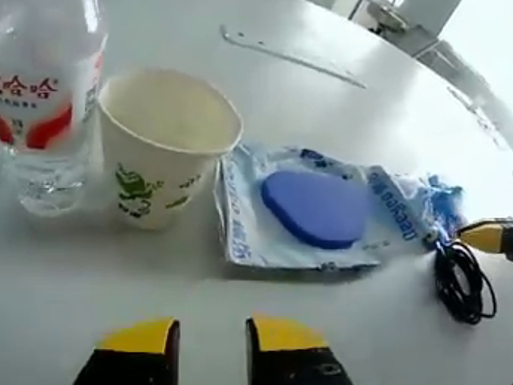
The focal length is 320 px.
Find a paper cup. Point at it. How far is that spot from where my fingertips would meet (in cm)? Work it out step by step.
Where the fingertips would meet: at (207, 304), depth: about 12.4 cm
Paper cup: at (169, 124), depth: about 18.0 cm
Ahead = object depth - fingertip depth = 18.0 - 12.4 = 5.6 cm
Right of the fingertips: about -2.3 cm
Down from the fingertips: about -8.4 cm
Straight-line distance = sqrt(ahead^2 + right^2 + down^2) = sqrt(5.6^2 + (-2.3)^2 + (-8.4)^2) = 10.4 cm
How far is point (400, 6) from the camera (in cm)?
240.9
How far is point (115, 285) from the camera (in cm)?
16.5
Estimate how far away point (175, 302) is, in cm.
17.1
